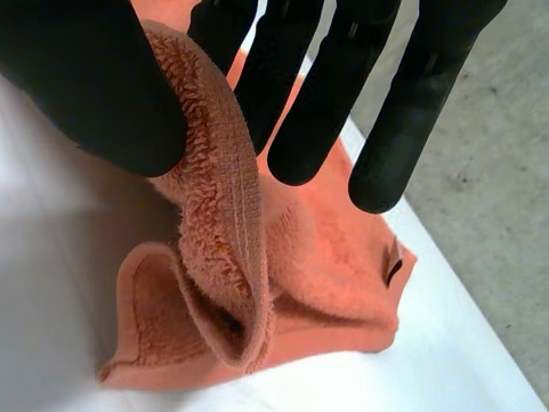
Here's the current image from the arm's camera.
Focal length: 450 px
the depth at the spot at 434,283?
53.4cm
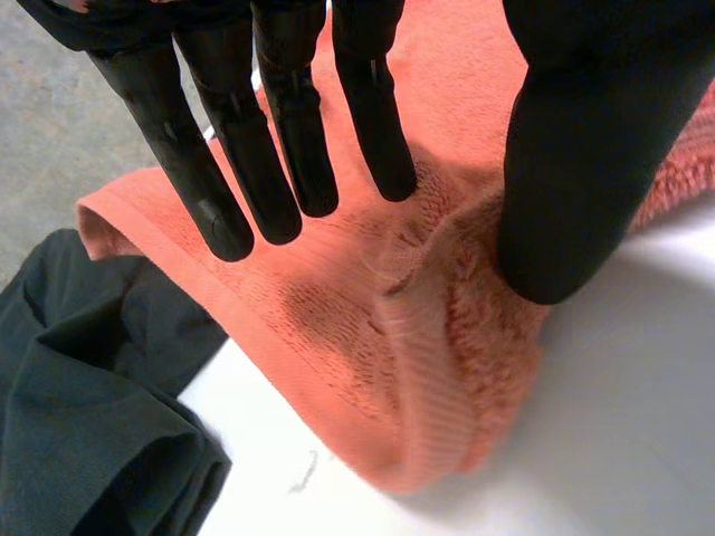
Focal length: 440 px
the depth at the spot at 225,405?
21.7cm
